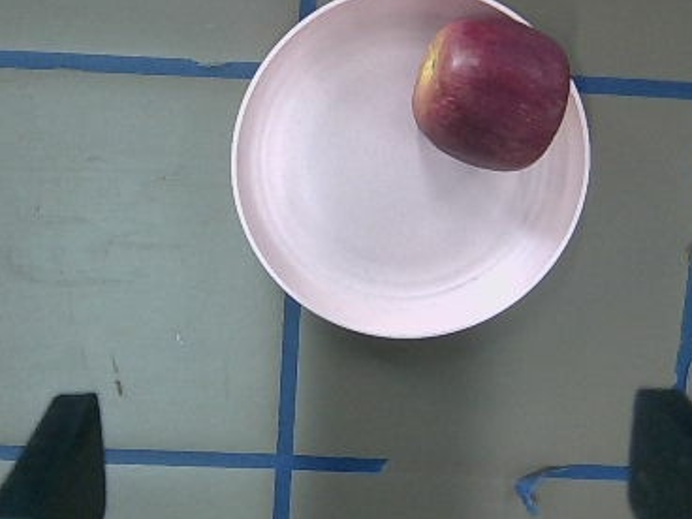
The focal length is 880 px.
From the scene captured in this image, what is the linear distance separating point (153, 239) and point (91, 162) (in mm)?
57

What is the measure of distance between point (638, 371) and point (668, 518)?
434mm

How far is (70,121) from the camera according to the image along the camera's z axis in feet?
1.606

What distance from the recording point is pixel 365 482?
0.554m

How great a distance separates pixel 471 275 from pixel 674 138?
0.142 meters

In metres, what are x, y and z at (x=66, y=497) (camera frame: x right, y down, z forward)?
(-0.039, 0.033, 0.123)

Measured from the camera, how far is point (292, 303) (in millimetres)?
524

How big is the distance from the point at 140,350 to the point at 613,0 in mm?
340

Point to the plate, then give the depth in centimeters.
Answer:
[345,224], 51.0 centimeters

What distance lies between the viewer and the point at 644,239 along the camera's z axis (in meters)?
0.529

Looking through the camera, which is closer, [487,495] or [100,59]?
[100,59]

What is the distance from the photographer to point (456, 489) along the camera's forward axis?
559 mm

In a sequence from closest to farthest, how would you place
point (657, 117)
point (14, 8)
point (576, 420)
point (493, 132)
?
1. point (493, 132)
2. point (14, 8)
3. point (657, 117)
4. point (576, 420)

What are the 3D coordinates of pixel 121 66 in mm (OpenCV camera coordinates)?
(-126, -108, 484)

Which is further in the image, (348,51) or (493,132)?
(348,51)

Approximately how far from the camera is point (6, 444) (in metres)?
0.533

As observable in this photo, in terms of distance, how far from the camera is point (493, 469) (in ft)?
1.830

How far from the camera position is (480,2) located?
1.520 ft
